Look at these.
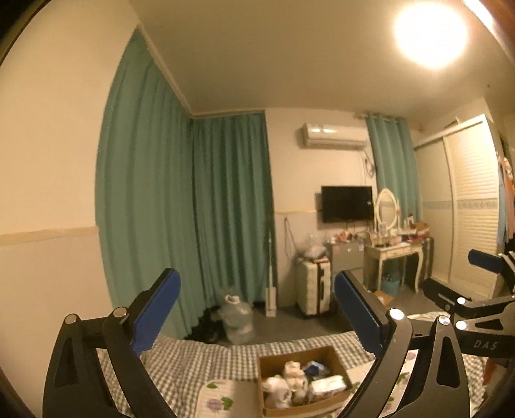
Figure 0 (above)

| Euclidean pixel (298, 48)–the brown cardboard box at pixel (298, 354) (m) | 1.97 |
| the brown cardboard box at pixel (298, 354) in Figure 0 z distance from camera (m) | 0.45 |
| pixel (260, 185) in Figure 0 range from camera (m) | 2.32 |
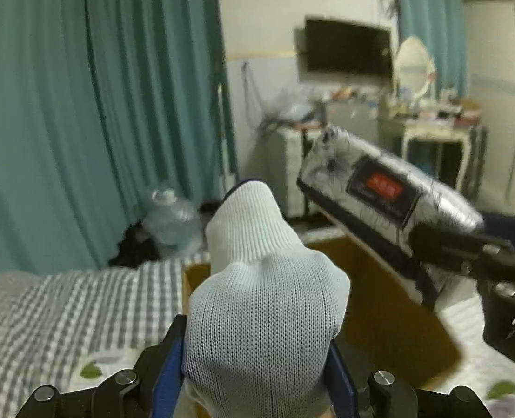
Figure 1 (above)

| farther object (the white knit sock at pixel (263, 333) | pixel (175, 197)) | pixel (175, 197) |
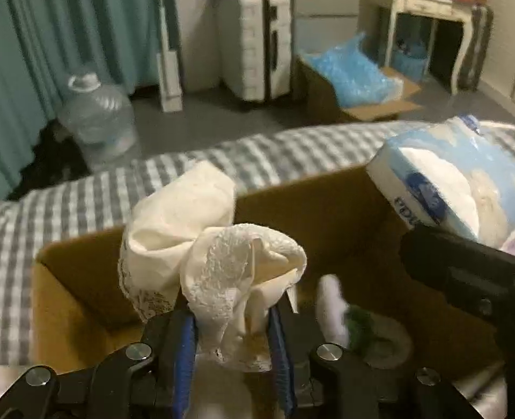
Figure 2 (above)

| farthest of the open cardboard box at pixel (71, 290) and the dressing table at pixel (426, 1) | dressing table |
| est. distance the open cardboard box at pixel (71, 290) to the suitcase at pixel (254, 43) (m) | 1.54 |
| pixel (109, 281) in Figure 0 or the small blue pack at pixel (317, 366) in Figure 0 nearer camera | small blue pack at pixel (317, 366) in Figure 0 |
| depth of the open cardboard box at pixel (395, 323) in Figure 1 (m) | 0.27 |
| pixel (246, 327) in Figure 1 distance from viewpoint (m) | 0.09 |
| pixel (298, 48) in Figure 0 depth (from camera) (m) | 1.20 |
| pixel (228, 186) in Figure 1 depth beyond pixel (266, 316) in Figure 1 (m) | 1.96 |
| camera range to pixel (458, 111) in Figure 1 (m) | 1.83 |
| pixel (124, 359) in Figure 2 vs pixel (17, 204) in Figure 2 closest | pixel (124, 359) in Figure 2 |
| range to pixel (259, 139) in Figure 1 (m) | 2.07 |
